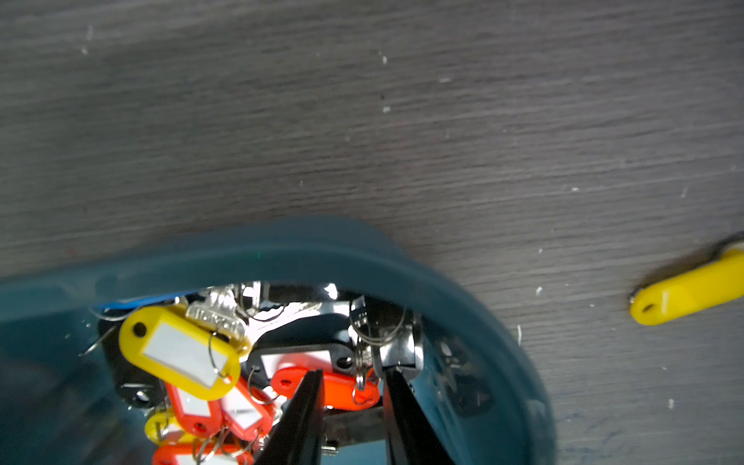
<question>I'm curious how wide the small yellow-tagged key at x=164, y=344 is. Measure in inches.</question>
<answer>1.0</answer>
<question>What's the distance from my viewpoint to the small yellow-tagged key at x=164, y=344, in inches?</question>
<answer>4.0</answer>
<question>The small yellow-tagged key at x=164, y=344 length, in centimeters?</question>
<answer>4.9</answer>
